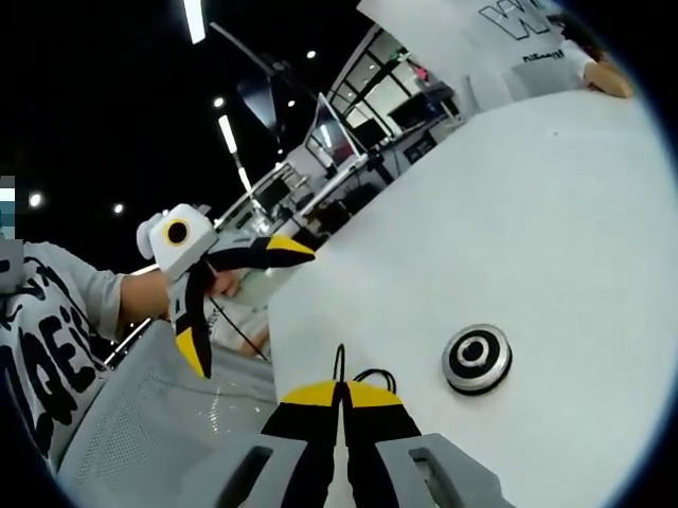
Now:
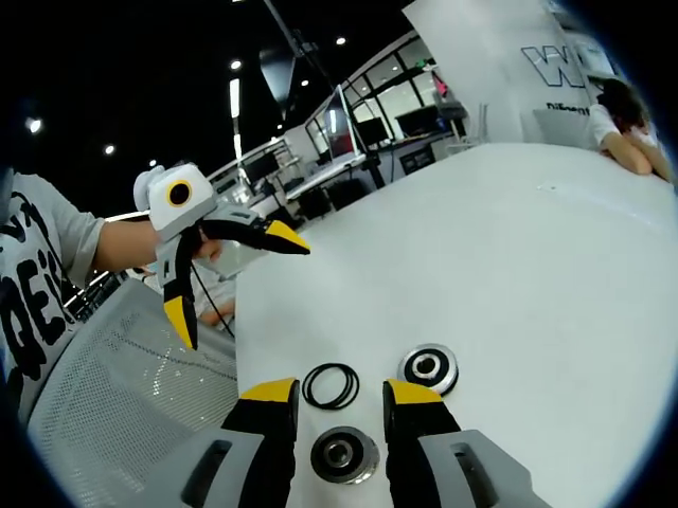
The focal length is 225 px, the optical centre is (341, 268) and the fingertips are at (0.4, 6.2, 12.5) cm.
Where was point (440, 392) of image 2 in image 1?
[495, 378]
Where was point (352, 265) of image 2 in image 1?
[374, 264]
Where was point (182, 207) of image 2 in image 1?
[183, 246]
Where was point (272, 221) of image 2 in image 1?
[272, 236]
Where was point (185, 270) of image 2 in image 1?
[197, 304]
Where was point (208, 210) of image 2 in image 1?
[210, 243]
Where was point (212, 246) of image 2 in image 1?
[227, 278]
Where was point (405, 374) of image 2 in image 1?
[450, 364]
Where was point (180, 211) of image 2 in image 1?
[182, 249]
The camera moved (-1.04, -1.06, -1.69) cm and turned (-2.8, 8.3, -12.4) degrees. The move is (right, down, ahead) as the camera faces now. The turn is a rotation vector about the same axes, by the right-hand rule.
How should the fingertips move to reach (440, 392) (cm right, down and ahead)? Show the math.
Same point in image 1: (495, 378)
Lens distortion: too large to triangulate
Estimated depth: about 11.8 cm
Right of the camera: about 6.4 cm
Down from the camera: about 8.0 cm
From the fingertips = (right, down, depth) - fingertips = (6.4, 8.0, 11.8) - (0.4, 6.2, 12.5) = (6.0, 1.8, -0.7) cm
Between the fingers? no
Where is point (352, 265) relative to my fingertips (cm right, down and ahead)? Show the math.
Same point in image 1: (374, 264)
Lens distortion: small
Without the rotation = (374, 264) rotated by (2.8, -8.3, 12.4) degrees = (343, 257)
Parallax in x = 343 - 352 = -9 px, too small to triangulate
Estimated depth: about 32.2 cm
Right of the camera = (x - centre x) * depth / focal length = (352 - 341) * 32.2 / 225 = 1.6 cm
Down from the camera = (y - centre y) * depth / focal length = (265 - 268) * 32.2 / 225 = -0.4 cm
From the fingertips = (right, down, depth) - fingertips = (1.6, -0.4, 32.2) - (0.4, 6.2, 12.5) = (1.2, -6.6, 19.7) cm
Between the fingers? no
